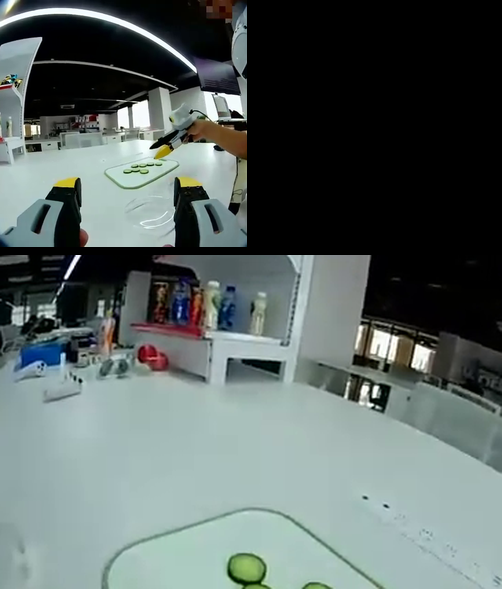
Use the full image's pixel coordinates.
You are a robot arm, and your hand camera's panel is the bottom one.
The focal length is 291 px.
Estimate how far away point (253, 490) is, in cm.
36.0
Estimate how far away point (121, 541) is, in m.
0.250
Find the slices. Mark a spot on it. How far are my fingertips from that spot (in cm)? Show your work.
Where the fingertips would meet: pixel (259, 581), depth ~ 12.8 cm
Slices: pixel (245, 568), depth ~ 23.0 cm
Ahead = object depth - fingertip depth = 23.0 - 12.8 = 10.2 cm
Right of the fingertips ~ -0.3 cm
Down from the fingertips ~ 3.2 cm
Distance = sqrt(ahead**2 + right**2 + down**2) = sqrt(10.2**2 + (-0.3)**2 + 3.2**2) = 10.7 cm
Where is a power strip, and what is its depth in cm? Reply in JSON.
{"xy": [438, 541], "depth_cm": 29.9}
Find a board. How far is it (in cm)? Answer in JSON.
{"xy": [176, 586], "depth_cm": 20.9}
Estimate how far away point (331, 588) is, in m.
0.221
